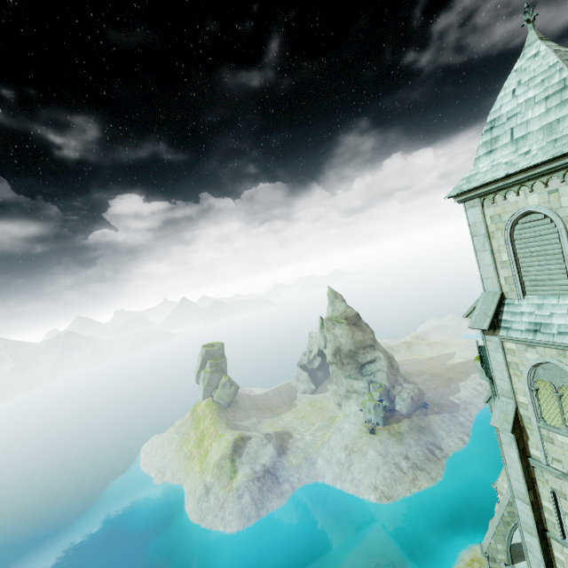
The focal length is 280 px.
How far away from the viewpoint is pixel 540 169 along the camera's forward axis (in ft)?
33.9

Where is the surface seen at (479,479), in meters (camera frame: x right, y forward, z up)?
(32.86, 47.69, -32.86)

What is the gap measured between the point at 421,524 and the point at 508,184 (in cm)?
5348

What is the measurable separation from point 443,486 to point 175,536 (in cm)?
5027

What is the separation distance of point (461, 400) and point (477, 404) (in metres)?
3.17

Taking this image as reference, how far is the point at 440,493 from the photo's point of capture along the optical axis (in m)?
46.6

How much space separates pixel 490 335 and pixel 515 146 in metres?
8.07

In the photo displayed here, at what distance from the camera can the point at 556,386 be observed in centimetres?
1135

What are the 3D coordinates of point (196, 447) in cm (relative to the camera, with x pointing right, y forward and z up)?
(-2134, 6931, -3996)

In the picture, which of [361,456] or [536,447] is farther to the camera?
[361,456]

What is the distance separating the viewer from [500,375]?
43.2ft

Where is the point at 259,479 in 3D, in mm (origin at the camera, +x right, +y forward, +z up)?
(-4700, 54688, -37683)

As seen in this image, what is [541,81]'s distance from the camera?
1078 centimetres

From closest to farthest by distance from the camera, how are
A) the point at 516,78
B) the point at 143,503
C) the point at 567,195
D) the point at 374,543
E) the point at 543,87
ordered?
the point at 567,195, the point at 543,87, the point at 516,78, the point at 374,543, the point at 143,503

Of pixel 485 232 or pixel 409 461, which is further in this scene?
pixel 409 461

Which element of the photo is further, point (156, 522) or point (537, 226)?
point (156, 522)

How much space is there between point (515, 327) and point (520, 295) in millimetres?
1413

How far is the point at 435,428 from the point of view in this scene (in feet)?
188

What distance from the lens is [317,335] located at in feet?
255

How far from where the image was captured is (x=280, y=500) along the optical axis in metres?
52.4

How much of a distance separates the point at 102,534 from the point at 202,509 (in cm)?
2898

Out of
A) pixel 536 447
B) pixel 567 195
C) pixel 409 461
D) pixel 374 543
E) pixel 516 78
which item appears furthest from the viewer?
pixel 409 461

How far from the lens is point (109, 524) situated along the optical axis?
64.2m
